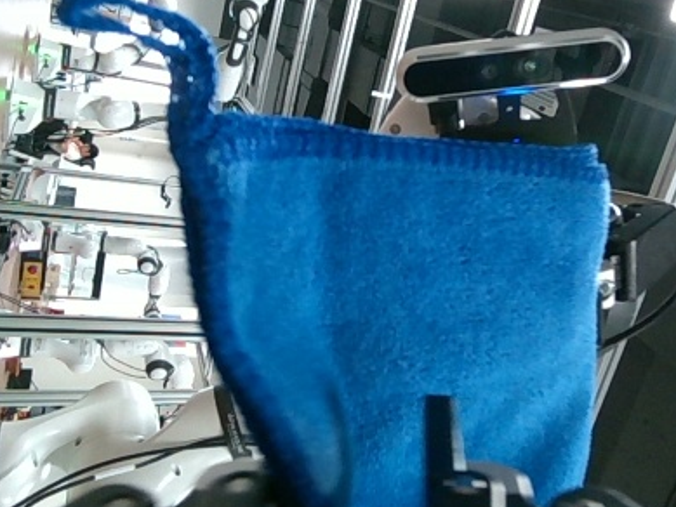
Could you tell me how far apart the surface at (129,429) and the surface at (607,493) really are (cm)? Tell me briefly.
The distance is about 85.3 centimetres.
Depth to the surface at (470,499), please. (in cm) Tell me briefly.
Somewhere near 11.4 centimetres.
closest to cam between the surface at (450,318) and the surface at (452,73)? Tell me briefly.
Should be the surface at (450,318).
